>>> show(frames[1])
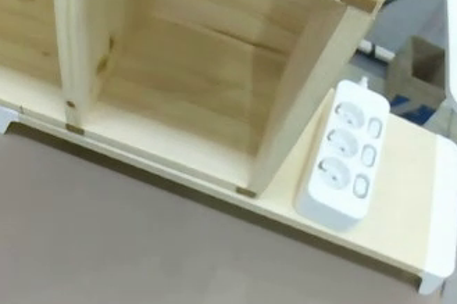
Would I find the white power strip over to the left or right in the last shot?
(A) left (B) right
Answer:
B
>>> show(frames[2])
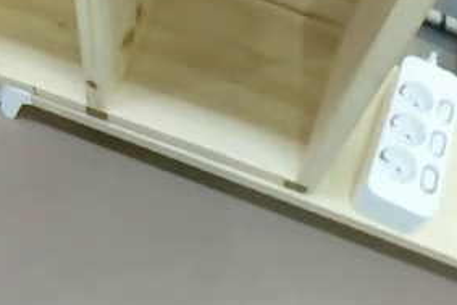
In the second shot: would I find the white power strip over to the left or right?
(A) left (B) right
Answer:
B
